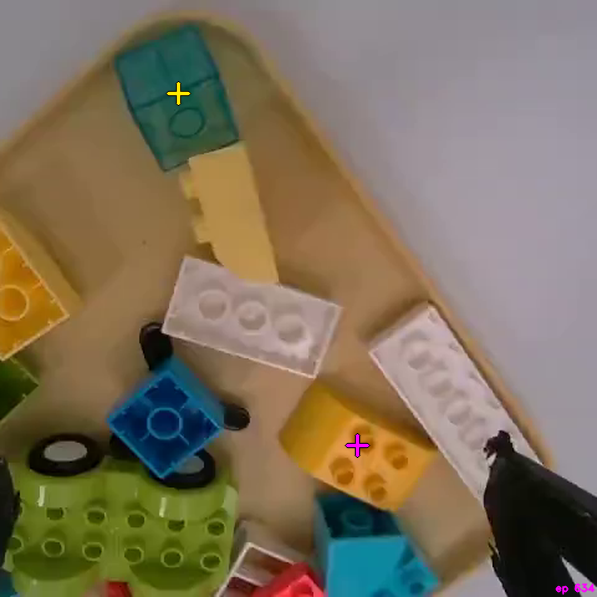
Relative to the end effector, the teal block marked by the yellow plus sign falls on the left.
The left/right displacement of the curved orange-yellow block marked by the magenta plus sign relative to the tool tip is 4 cm to the right.
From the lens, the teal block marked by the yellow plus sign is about 16 cm away.
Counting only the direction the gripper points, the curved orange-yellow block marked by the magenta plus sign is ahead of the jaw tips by 8 cm.
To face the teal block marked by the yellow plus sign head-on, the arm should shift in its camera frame up.
